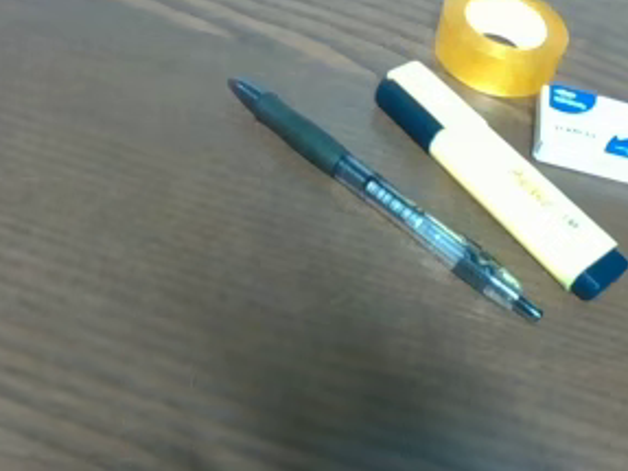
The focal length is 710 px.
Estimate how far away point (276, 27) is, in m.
0.297
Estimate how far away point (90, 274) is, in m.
0.218
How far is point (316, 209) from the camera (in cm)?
24.9
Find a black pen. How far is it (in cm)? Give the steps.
Pixel: (316, 145)
Opposite edges: (233, 79), (540, 316)
Apparent size = √((540 - 233)² + (316 - 79)²) = 388 px
Physical size ≈ 14.4 cm
Distance = focal length × physical size / apparent size = 710 × 14.4 / 388 = 26.4 cm
